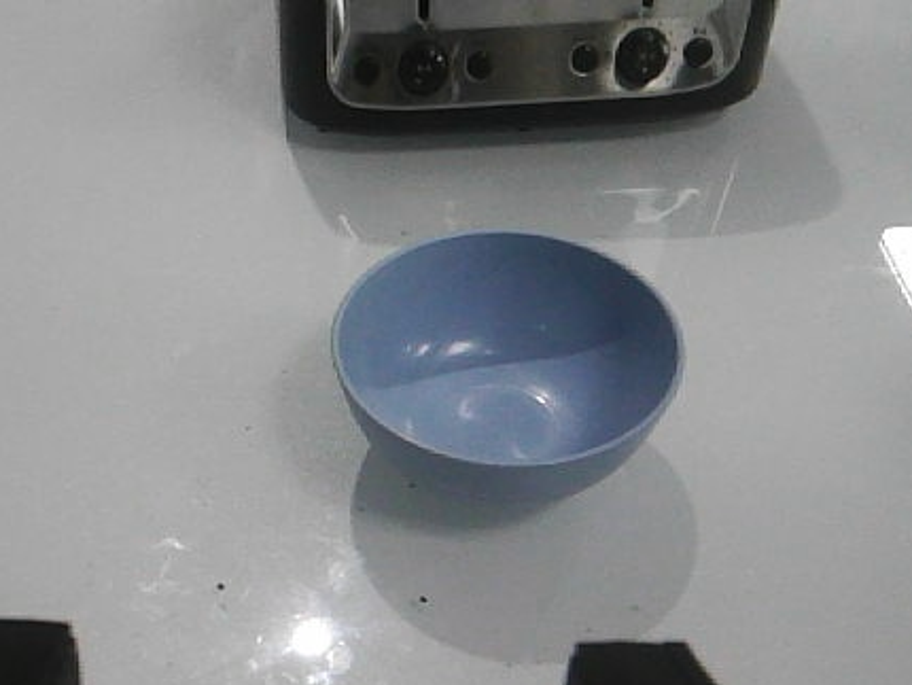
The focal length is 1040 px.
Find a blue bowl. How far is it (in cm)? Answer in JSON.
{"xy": [510, 361], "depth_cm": 46.4}
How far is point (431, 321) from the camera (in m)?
0.459
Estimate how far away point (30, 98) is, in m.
0.646
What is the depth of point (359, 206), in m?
0.557
